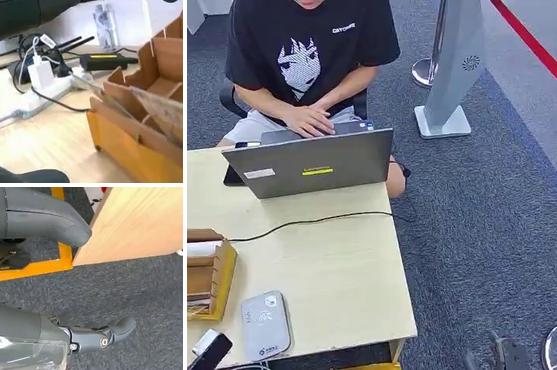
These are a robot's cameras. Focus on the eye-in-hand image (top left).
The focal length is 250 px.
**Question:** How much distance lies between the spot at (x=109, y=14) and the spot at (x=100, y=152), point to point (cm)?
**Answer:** 75.7 centimetres or so.

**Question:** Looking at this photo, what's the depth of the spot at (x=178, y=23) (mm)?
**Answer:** About 294 millimetres.

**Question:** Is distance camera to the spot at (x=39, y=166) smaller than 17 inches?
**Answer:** Yes.

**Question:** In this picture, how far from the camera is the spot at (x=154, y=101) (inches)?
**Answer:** Roughly 4.8 inches from the viewpoint.

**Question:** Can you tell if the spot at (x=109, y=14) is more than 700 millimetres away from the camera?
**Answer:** Yes.

